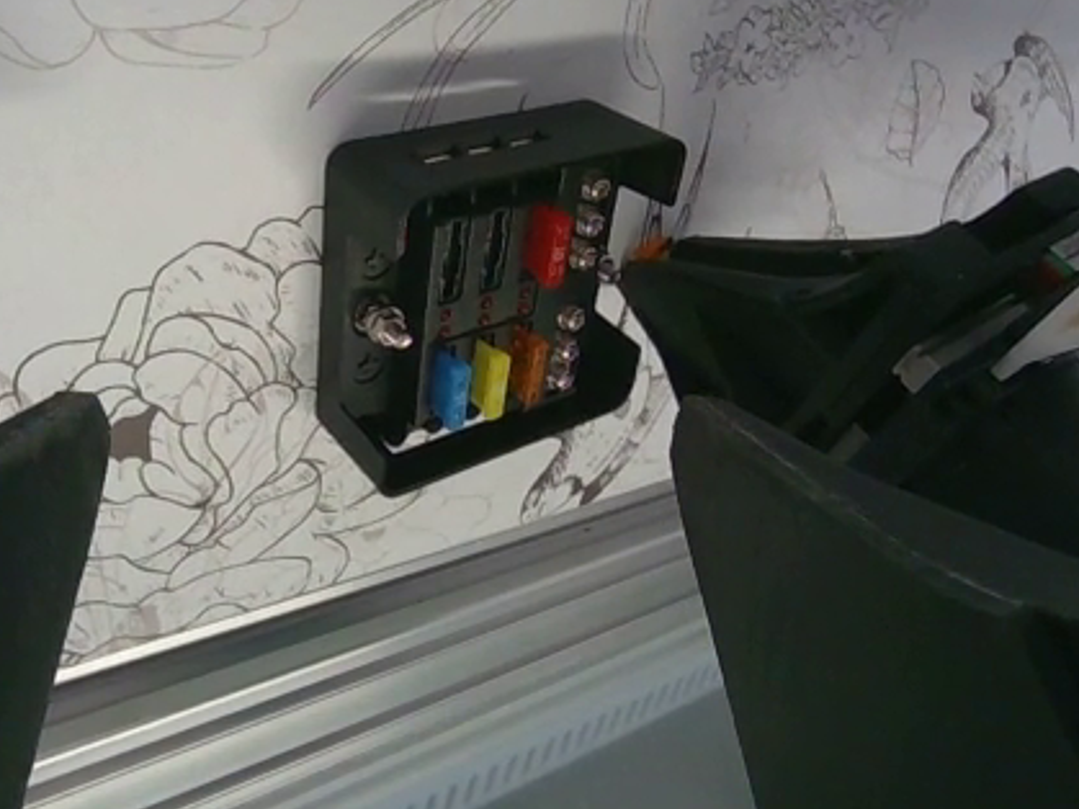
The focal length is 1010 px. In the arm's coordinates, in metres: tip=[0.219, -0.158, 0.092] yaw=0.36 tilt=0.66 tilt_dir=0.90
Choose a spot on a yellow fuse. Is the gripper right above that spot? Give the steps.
Yellow fuse: pixel (487, 392)
Where the gripper would land: (131, 190)
Offset right in the picture ≈ 0.074 m
Offset up in the picture ≈ -0.064 m
Picture right, in the arm's axes = (cos(yaw), sin(yaw)) = (cos(0.36), sin(0.36)) = (0.936, 0.352)
Picture up, in the arm's axes = (-sin(yaw), cos(yaw)) = (-0.352, 0.936)
Move = offset right × picture right + offset up × picture up = 0.074 × (0.936, 0.352) + (-0.064) × (-0.352, 0.936) = (0.092, -0.034) m
Goal = tip + move = (0.219, -0.158) + (0.092, -0.034) = (0.311, -0.192) m
Length of the move = √(0.092² + (-0.034)²) = 0.098 m
Lined up (within 0.02 m)? 0.098 ≥ 0.02, so no
